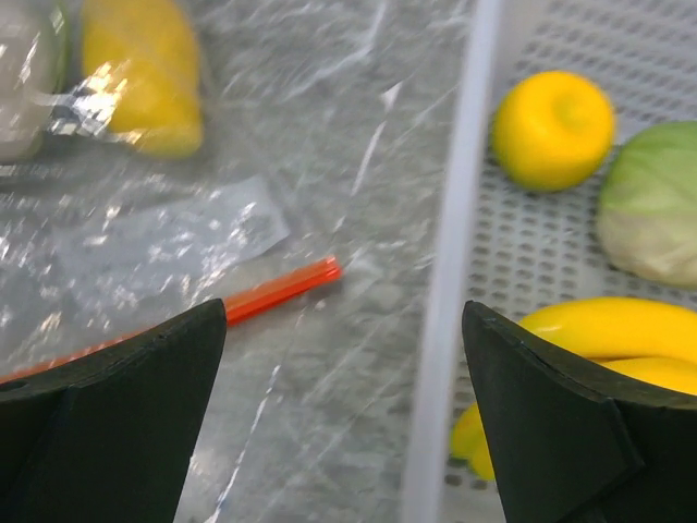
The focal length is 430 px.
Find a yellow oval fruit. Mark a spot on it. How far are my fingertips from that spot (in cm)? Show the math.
Where the fingertips would meet: at (341, 312), depth ≈ 14.9 cm
Yellow oval fruit: at (552, 131), depth ≈ 25.2 cm
Forward = object depth − fingertip depth = 25.2 − 14.9 = 10.3 cm
Right of the fingertips ≈ 12.1 cm
Down from the fingertips ≈ -9.4 cm
Distance = √(forward² + right² + down²) = √(10.3² + 12.1² + (-9.4)²) = 18.5 cm
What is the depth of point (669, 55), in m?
0.263
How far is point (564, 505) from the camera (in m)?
0.078
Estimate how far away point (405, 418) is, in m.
0.260
